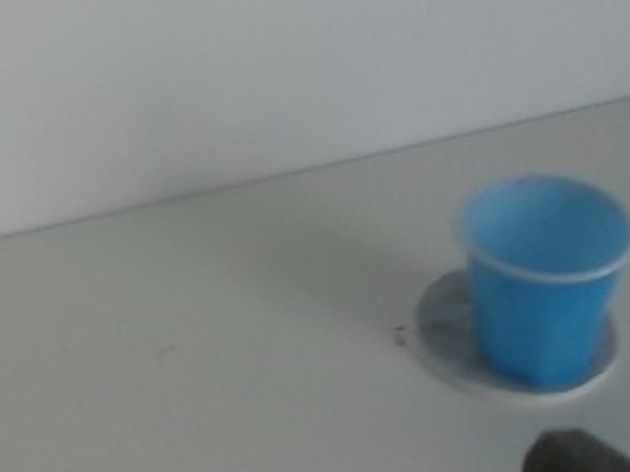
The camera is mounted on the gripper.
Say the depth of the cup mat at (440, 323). 0.612 m
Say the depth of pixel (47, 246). 0.672 m
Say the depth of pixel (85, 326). 0.623 m
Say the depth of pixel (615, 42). 0.739 m
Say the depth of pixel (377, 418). 0.574 m
